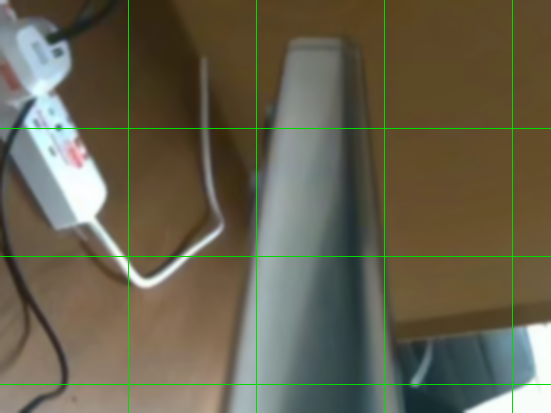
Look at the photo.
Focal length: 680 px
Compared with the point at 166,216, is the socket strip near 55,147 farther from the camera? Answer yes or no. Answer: no
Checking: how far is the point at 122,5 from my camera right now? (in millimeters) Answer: 752
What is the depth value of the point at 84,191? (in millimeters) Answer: 554
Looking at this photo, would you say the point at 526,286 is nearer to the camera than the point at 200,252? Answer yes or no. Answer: no
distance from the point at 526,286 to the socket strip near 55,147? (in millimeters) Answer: 641
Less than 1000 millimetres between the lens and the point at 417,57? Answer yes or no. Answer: yes
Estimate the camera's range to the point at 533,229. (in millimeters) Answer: 860
